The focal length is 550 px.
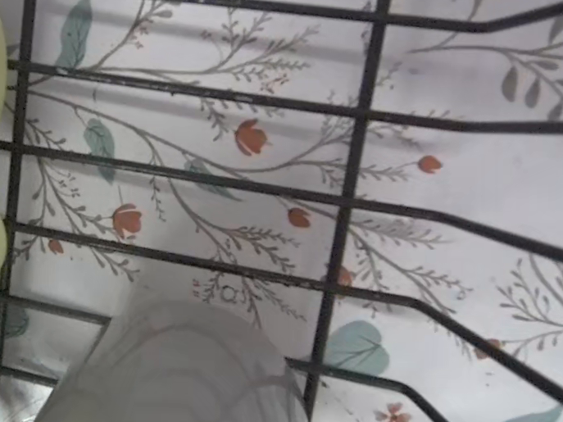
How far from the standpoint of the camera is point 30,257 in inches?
7.80

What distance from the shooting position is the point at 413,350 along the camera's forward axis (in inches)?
8.22

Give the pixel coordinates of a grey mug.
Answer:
(159, 419)

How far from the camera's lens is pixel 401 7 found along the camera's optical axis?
0.196 metres

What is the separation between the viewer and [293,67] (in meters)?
0.196

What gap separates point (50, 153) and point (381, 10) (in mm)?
123

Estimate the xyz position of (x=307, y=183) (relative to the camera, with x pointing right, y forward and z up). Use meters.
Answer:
(0.007, 0.200, 0.009)

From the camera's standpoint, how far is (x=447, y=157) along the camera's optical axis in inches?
7.95

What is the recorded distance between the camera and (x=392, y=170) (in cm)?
20.1

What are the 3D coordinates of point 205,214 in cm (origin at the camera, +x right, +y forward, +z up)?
(-2.9, 20.0, -0.1)

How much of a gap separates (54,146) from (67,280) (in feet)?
0.161

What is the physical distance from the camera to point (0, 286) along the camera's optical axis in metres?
0.197

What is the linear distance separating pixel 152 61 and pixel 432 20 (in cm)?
9.2

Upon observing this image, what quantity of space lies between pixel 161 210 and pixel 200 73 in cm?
4.8

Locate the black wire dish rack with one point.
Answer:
(372, 79)

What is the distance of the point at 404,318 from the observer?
0.207 m
